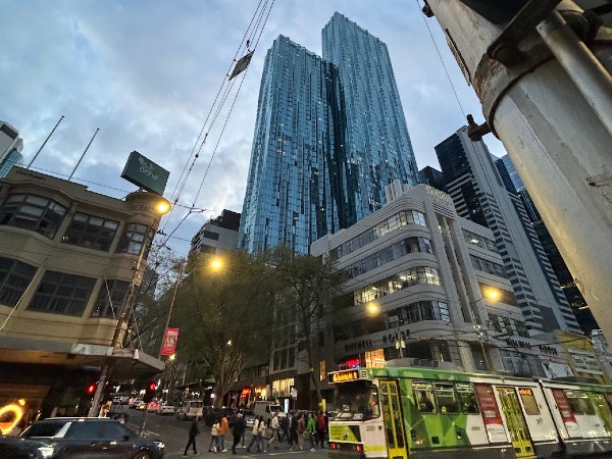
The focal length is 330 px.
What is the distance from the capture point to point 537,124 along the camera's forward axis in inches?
79.1

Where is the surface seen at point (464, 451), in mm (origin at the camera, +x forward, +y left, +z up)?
(10906, -5222, -7304)

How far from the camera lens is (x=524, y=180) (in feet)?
7.23

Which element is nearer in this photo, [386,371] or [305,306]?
[386,371]

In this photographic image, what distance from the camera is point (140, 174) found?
2227 cm

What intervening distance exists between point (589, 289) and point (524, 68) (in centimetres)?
137

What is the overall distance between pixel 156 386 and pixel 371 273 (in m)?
25.5

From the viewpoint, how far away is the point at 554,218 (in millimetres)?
1904

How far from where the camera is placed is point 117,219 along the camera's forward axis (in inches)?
820

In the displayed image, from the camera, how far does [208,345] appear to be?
3092 centimetres

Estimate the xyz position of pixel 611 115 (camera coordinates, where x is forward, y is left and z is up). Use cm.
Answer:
(156, -144, 54)

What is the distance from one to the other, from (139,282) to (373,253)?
26.5 metres

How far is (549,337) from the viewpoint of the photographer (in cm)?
4747

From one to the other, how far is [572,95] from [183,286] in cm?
3140

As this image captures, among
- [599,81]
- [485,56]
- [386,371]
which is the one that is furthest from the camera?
[386,371]

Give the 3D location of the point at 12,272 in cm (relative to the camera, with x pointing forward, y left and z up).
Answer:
(1636, 1448, -214)

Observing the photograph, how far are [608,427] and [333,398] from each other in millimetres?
13972

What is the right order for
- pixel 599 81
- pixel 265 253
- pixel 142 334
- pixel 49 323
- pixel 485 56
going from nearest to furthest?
pixel 599 81 < pixel 485 56 < pixel 49 323 < pixel 142 334 < pixel 265 253

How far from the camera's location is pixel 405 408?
1069 centimetres

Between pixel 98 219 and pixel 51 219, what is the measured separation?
233 cm

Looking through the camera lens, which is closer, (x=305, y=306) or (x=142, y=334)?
(x=142, y=334)

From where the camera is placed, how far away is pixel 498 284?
128 ft

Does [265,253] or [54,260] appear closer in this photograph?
[54,260]
